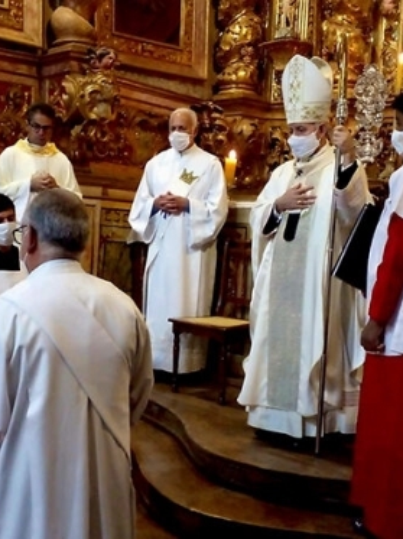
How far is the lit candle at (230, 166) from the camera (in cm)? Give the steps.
Endpoints: (231, 149), (231, 187)
Actual size ≈ 32.4 cm
Apparent size = 187 − 149 = 38 px
Focal length ≈ 760 px
Depth = focal length × actual size / apparent size = 760 × 32.4 / 38 = 648.0 cm
